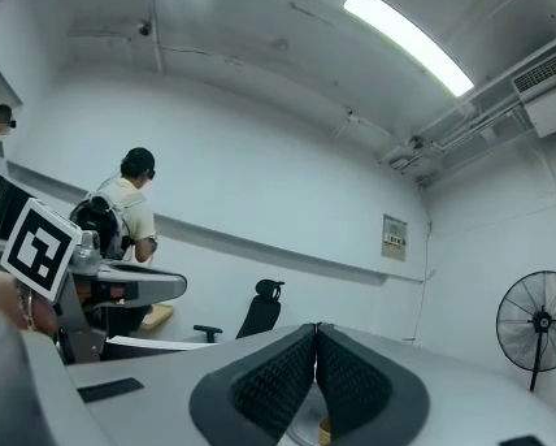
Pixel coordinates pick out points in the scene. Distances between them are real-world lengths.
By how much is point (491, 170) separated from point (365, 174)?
1.720 meters

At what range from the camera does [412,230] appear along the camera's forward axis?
2.356 m

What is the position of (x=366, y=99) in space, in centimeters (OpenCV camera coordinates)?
(99.2, -147.4, 191.3)

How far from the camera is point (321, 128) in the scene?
227.7 centimetres

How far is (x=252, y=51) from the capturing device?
173.8 cm

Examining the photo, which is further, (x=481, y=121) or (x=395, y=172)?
(x=395, y=172)

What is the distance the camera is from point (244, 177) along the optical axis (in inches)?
75.18

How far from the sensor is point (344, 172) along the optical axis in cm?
223.2

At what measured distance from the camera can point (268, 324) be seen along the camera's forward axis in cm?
136.5

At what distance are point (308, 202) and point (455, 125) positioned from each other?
81.31 inches

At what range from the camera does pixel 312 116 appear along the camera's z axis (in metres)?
2.184

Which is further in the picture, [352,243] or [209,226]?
[352,243]

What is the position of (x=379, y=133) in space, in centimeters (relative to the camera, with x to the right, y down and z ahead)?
(117.2, -108.1, 198.3)

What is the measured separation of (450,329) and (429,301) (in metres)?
0.495

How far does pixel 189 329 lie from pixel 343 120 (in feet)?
8.999

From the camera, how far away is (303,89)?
6.008 feet

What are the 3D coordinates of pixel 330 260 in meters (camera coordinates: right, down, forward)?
(0.538, 0.396, 1.959)

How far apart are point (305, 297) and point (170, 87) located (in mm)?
2738

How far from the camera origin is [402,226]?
7.583 ft

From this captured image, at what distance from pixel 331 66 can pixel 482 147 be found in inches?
86.79
